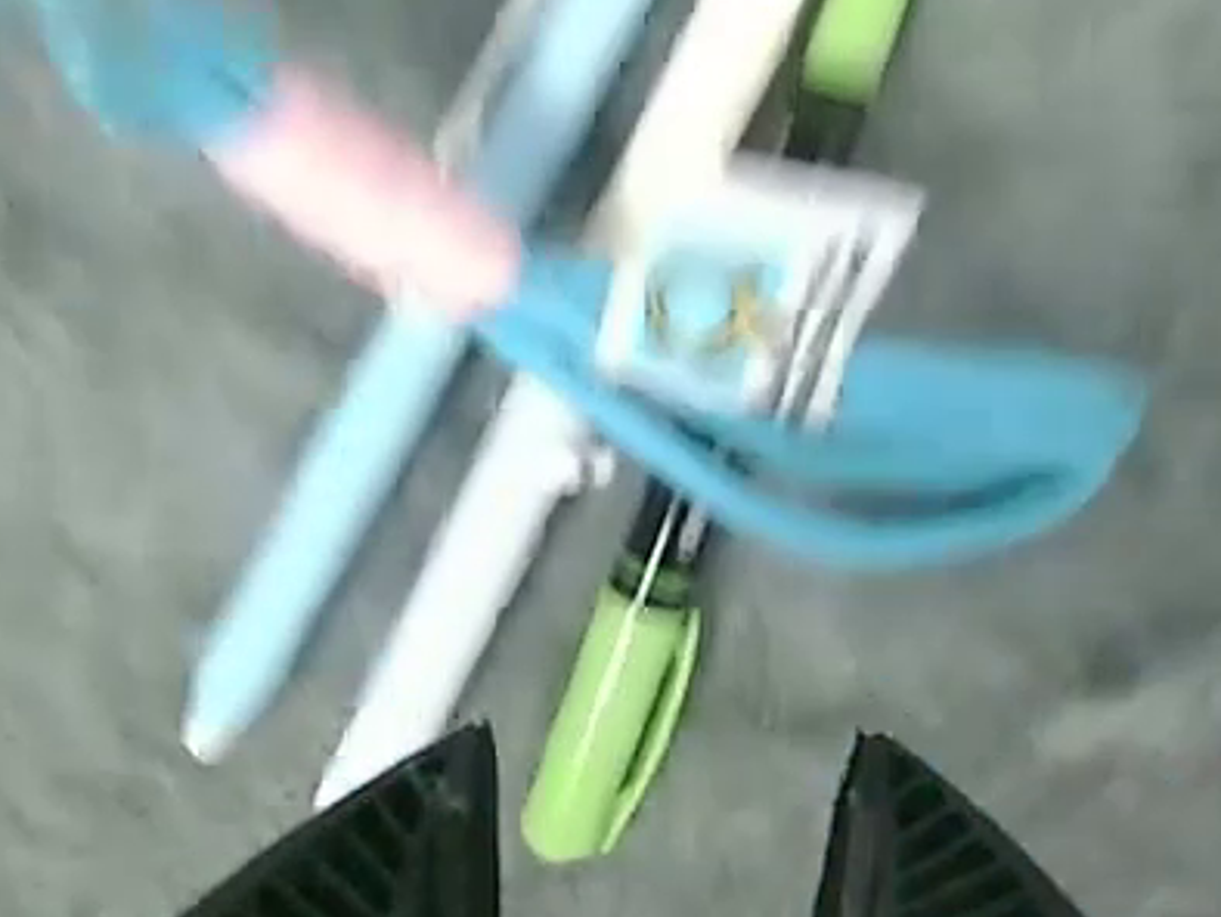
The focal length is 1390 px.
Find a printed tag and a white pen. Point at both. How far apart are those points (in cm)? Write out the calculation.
Printed tag: at (736, 311), depth ≈ 17.1 cm
White pen: at (537, 463), depth ≈ 18.2 cm
Offset in the image plane ≈ 3.1 cm
Depth offset = 18.2 - 17.1 = 1.1 cm
Distance = √(offset in the image plane² + depth offset²) = √(3.1² + 1.1²) = 3.3 cm
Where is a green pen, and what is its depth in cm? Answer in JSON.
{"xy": [618, 714], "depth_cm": 19.0}
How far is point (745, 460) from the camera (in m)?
0.188
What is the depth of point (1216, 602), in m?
0.201
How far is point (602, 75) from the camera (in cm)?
17.6
